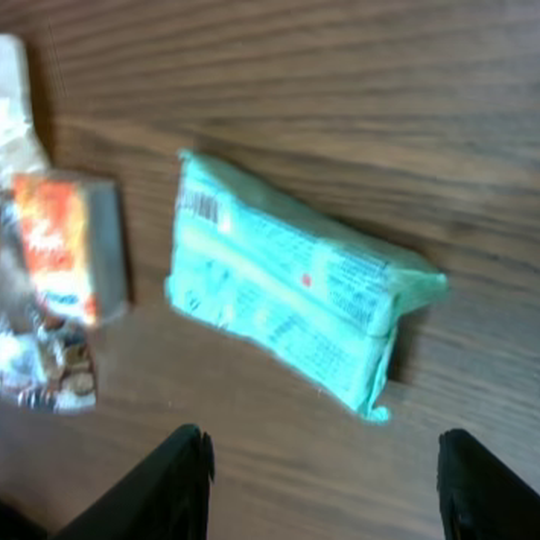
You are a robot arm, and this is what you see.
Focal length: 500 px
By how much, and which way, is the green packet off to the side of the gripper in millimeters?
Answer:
20 to the left
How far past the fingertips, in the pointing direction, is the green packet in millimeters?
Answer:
94
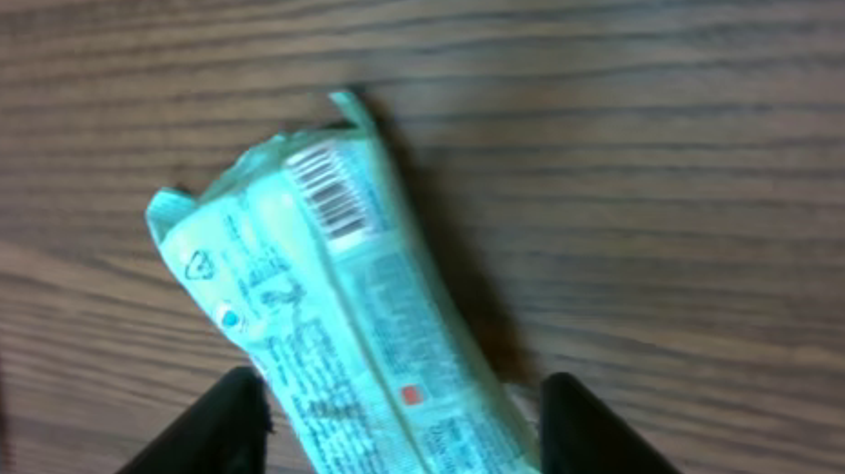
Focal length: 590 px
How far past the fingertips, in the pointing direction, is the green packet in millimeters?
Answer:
35
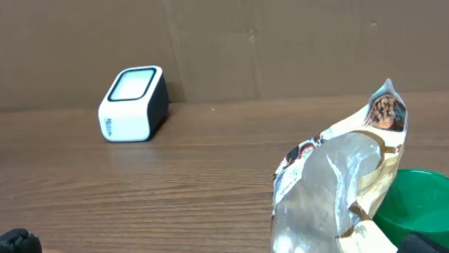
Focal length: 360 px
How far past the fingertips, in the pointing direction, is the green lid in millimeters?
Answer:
117
